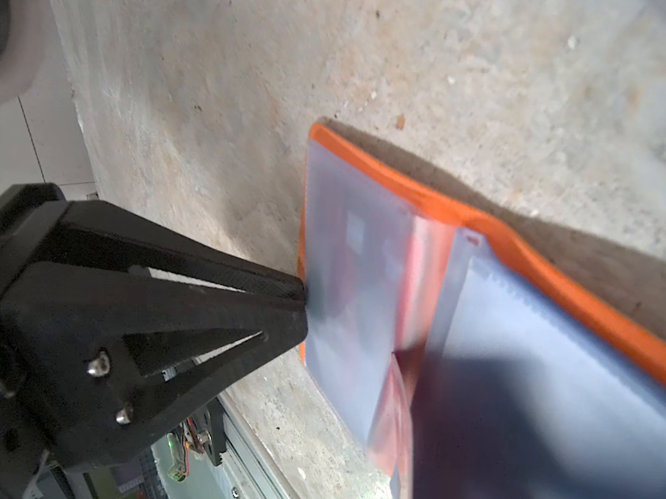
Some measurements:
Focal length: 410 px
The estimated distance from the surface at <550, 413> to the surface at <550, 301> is 2.2 cm.
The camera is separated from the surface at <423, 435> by 11.1 cm.
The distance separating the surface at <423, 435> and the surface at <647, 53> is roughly 9.6 cm.
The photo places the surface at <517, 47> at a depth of 8.2 cm.
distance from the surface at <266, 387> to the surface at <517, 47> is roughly 21.3 cm
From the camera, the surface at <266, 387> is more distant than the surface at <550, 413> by 16.8 cm.
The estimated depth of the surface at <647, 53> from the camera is 6.3 cm.
